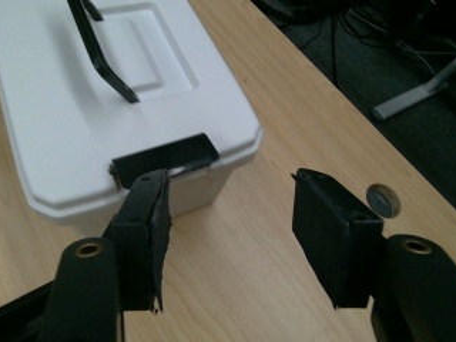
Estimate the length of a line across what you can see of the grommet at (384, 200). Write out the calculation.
True size ≈ 4.6 cm
Opposite edges: (366, 200), (399, 200)
Size in pixels = 399 − 366 = 33 px
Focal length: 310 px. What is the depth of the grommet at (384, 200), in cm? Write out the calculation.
Distance = focal length × true size / size in pixels = 310 × 4.6 / 33 = 43.2 cm
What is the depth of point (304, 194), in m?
0.091
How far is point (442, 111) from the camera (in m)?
1.492
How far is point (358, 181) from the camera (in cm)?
41.1
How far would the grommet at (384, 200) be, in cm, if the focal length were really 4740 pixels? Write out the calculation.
Distance = focal length × true size / size in pixels = 4740 × 4.6 / 33 = 660.7 cm
